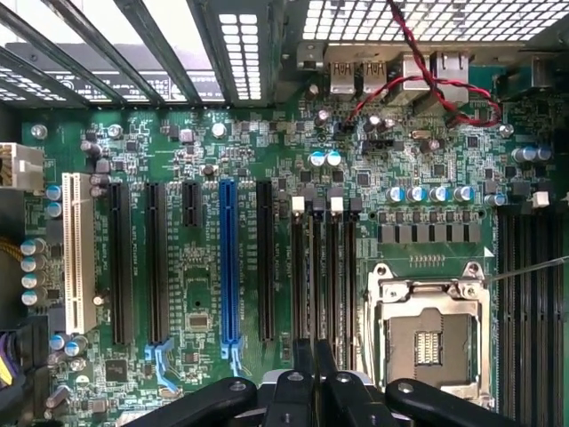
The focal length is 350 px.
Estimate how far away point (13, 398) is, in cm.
14.1
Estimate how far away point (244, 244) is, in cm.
20.1
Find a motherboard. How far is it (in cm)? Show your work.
Pixel: (212, 237)
Edges: (22, 266), (560, 248)
Size in the image = √((560 - 22)² + (266 - 248)²) = 538 px
Physical size ≈ 30.8 cm
Depth = focal length × physical size / size in the image = 350 × 30.8 / 538 = 20.0 cm
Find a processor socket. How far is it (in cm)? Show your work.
Pixel: (431, 324)
Edges: (375, 336), (488, 333)
Size in the image = √((488 - 375)² + (336 - 333)²) = 113 px
Physical size ≈ 7.0 cm
Depth = focal length × physical size / size in the image = 350 × 7.0 / 113 = 21.7 cm
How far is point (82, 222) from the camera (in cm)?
18.4
